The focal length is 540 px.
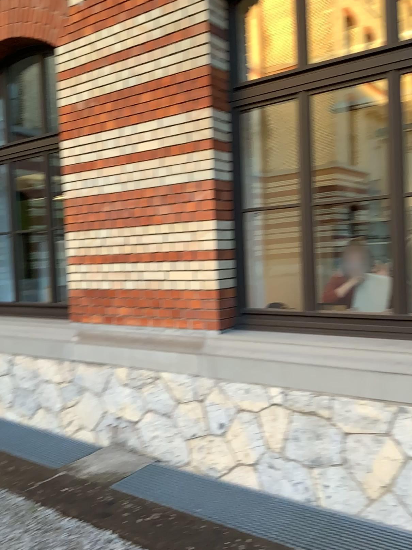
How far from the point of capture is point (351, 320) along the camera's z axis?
11.8ft

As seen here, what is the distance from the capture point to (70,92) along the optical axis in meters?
4.51

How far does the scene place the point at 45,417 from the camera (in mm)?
4716

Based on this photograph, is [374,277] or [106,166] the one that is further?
[106,166]

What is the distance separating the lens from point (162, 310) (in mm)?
4086

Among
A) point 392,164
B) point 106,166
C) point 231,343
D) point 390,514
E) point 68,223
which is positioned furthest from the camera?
point 68,223

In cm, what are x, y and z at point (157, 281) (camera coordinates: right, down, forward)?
(-37, 5, 409)

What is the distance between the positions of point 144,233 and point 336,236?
1439 millimetres

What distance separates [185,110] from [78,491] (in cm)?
267

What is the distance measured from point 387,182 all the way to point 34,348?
327 cm

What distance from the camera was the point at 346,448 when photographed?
3193 millimetres

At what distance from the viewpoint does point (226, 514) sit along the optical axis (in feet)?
10.3

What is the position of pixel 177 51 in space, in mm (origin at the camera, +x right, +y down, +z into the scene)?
(-200, -1598, 3858)

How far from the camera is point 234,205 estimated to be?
390 centimetres

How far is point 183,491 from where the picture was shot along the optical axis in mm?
3441

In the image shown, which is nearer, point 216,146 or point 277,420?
point 277,420

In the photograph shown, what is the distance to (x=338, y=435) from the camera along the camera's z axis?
3.22 metres

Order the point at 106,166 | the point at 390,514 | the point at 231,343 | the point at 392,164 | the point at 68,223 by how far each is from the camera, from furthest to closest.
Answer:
the point at 68,223
the point at 106,166
the point at 231,343
the point at 392,164
the point at 390,514

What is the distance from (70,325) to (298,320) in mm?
2021

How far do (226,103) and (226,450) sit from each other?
2410mm

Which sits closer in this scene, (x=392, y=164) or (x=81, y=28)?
(x=392, y=164)

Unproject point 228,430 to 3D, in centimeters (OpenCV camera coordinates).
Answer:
(15, 104, 365)

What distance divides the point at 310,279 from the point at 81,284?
6.59ft
